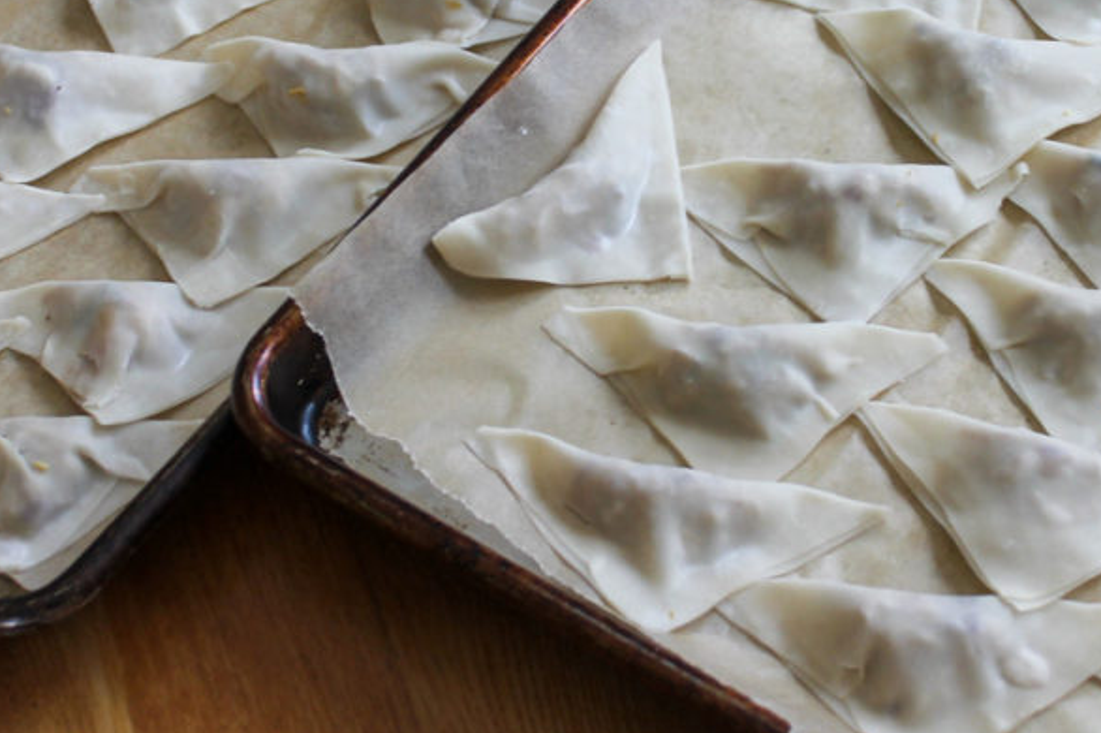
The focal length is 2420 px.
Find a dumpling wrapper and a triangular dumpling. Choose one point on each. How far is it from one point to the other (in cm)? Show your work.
Dumpling wrapper: at (666, 525), depth ≈ 65.4 cm
Triangular dumpling: at (743, 378), depth ≈ 67.8 cm
Difference in the image plane ≈ 4.3 cm
Depth difference = 67.8 - 65.4 = 2.4 cm
Distance = sqrt(difference in the image plane^2 + depth difference^2) = sqrt(4.3^2 + 2.4^2) = 4.9 cm
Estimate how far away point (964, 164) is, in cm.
72.7
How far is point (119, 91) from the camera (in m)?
0.77
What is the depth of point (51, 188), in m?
0.76
